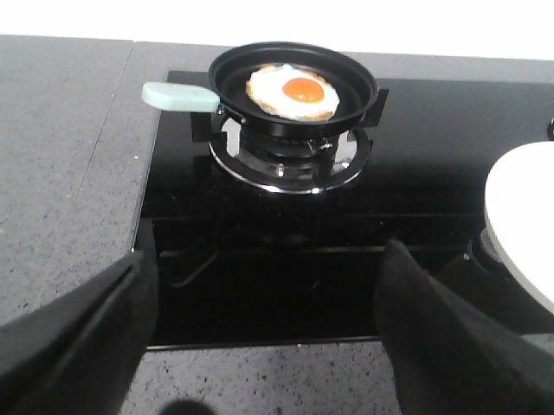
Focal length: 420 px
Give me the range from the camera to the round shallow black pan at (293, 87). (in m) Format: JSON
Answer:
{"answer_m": 0.424}
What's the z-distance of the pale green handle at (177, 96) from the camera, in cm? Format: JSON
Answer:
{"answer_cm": 32.2}
